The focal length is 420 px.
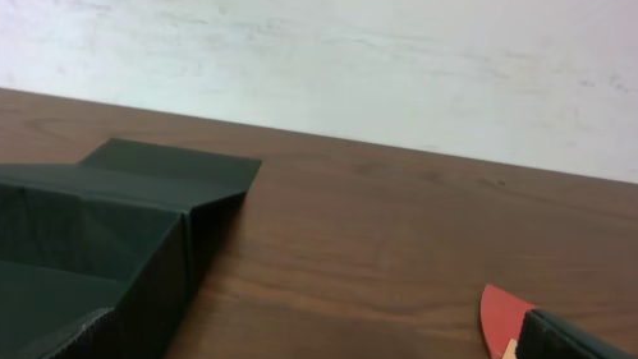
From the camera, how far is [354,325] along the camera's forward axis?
1.033ft

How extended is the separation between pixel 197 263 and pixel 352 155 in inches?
11.31

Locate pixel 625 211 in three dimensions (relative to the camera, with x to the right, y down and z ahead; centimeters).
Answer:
(38.9, 4.1, 52.3)

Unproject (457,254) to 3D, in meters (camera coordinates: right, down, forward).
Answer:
(0.136, 0.074, 0.406)

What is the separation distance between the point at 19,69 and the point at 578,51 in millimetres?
781

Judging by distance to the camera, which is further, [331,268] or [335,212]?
[335,212]

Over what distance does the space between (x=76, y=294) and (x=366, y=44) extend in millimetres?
428

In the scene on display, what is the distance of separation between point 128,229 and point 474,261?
0.309 m

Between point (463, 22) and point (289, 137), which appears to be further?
point (289, 137)

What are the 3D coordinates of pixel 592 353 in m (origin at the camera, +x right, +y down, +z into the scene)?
(0.047, 0.030, 0.071)

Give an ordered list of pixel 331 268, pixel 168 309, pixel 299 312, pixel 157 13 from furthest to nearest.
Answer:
pixel 157 13 > pixel 331 268 > pixel 299 312 > pixel 168 309

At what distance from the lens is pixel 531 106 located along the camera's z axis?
555 mm

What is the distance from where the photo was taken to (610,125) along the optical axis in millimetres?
555

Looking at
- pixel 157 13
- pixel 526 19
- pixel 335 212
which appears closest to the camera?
pixel 335 212

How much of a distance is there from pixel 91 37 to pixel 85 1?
46 millimetres

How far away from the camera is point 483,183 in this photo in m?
0.549

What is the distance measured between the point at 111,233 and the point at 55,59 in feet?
1.487

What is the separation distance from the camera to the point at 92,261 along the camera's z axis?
30.6cm

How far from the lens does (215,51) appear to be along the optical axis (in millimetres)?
572

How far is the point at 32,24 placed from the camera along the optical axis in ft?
1.927

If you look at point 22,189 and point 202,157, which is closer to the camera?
point 22,189

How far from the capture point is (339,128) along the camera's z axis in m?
0.603

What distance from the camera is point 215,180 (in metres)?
0.472
